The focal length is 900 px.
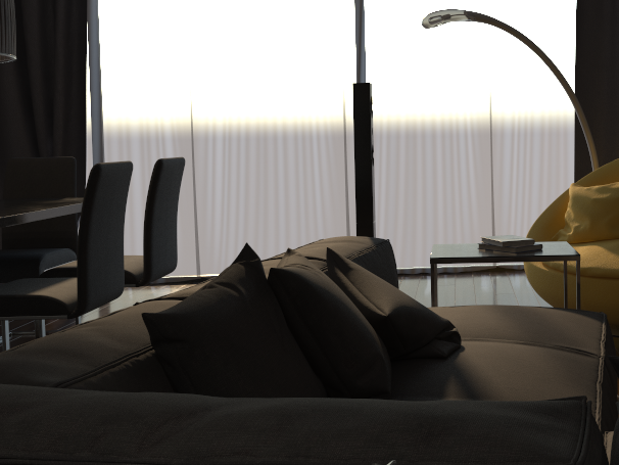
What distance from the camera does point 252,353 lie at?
1.81m

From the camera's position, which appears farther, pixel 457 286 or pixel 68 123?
pixel 68 123

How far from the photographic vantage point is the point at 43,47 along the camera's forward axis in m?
6.66

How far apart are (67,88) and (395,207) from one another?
243 cm

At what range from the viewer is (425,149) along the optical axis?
674cm

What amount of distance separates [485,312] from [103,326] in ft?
4.91

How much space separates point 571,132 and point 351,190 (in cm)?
173

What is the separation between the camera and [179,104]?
6785 mm

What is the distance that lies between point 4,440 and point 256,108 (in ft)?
18.6

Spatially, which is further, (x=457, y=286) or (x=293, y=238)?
(x=293, y=238)

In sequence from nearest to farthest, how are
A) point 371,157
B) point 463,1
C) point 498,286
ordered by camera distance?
1. point 371,157
2. point 498,286
3. point 463,1

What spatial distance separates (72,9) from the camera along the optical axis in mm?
6634

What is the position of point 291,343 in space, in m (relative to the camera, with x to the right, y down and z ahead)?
(-0.03, 0.23, 1.93)

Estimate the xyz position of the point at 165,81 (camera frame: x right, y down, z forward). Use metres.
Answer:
(-1.01, -1.10, 6.79)

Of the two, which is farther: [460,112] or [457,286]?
[460,112]

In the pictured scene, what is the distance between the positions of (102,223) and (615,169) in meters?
3.09

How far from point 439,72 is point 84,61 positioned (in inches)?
98.5

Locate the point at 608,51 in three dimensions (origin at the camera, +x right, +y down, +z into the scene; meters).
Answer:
(2.14, -1.31, 6.20)

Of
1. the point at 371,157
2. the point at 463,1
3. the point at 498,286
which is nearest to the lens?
the point at 371,157

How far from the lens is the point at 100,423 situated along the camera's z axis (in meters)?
1.22

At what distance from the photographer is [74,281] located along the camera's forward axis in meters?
3.88

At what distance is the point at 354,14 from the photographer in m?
6.64

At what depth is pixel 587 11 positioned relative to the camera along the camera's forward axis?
6.19m
